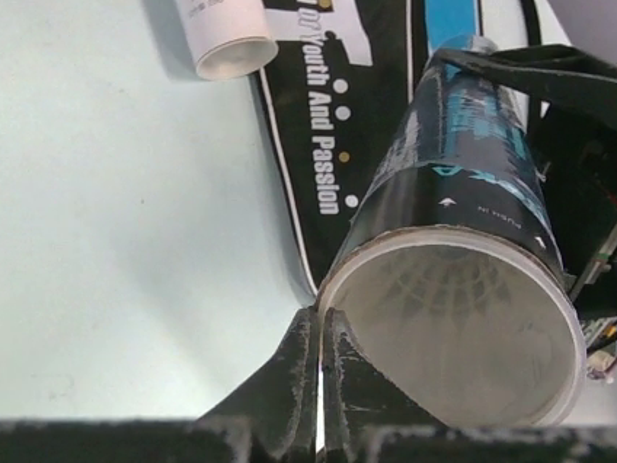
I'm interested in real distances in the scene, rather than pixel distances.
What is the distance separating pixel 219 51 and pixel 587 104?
27.3 centimetres

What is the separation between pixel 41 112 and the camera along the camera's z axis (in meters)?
0.405

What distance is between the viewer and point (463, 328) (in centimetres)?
16.1

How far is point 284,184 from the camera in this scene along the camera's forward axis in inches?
18.41

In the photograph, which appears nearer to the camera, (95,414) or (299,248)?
(95,414)

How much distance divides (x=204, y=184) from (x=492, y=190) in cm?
32.2

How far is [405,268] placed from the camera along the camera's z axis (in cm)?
16.4

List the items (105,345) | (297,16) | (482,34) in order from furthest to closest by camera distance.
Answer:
(482,34), (297,16), (105,345)

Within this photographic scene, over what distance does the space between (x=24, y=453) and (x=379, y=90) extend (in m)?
0.506

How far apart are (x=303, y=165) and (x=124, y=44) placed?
16.5 centimetres

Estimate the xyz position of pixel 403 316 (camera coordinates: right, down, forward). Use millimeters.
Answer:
(28, 25, 163)

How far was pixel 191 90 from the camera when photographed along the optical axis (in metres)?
0.462

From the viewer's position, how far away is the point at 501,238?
0.134 meters

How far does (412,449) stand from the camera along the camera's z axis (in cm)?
3.3

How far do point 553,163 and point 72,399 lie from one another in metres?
0.336

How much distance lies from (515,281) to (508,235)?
0.067ft

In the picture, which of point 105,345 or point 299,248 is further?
point 299,248

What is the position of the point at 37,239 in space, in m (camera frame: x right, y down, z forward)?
(-0.181, 0.006, 0.385)

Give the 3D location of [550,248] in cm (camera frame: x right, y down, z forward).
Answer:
(6.4, 0.4, 14.7)

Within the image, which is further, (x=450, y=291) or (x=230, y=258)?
(x=230, y=258)

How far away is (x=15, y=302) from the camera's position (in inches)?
14.58

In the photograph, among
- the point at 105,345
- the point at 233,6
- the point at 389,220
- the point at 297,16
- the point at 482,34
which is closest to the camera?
the point at 389,220

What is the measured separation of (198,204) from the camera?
0.443 metres
